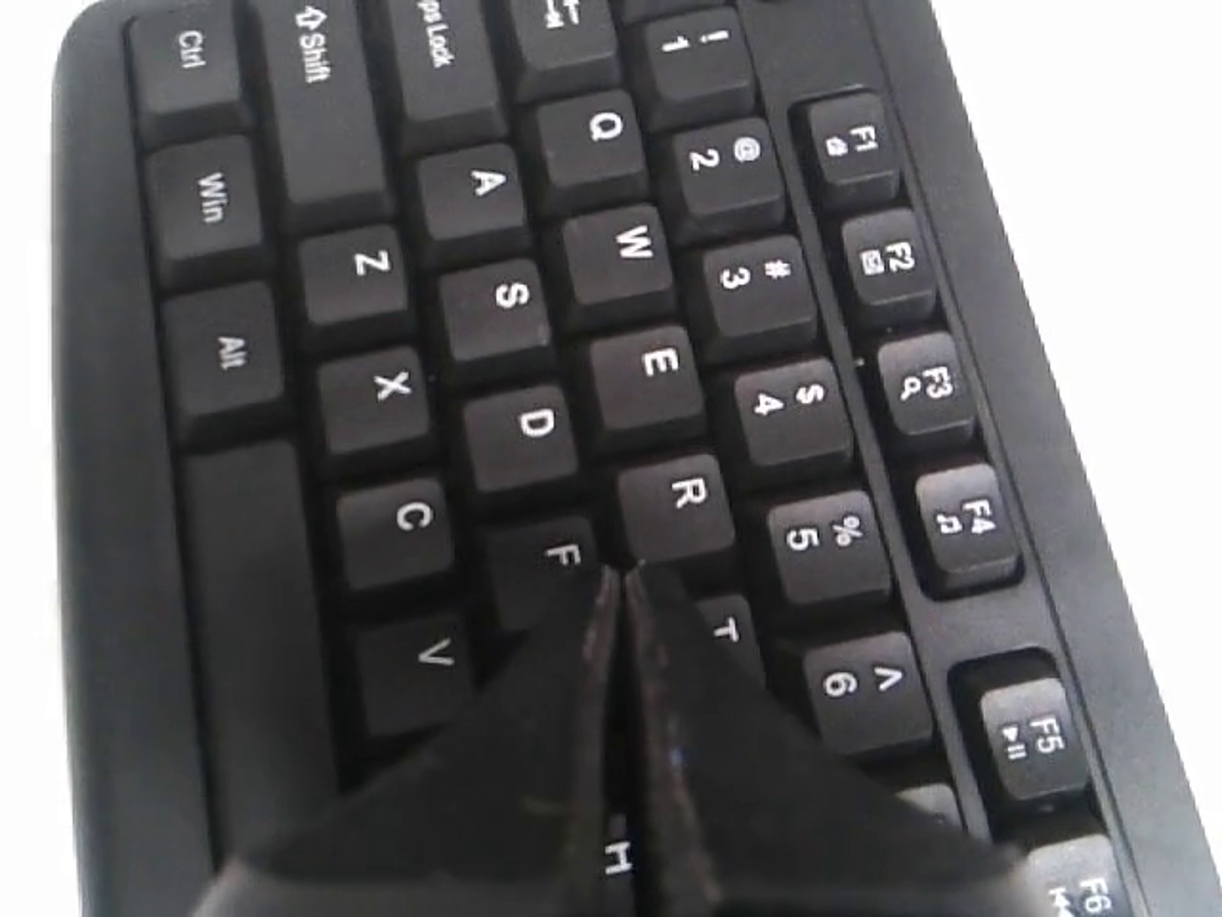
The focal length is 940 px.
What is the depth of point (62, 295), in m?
0.142
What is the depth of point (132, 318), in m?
0.139
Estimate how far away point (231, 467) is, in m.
0.131
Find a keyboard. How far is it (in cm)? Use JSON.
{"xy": [480, 308], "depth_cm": 13.5}
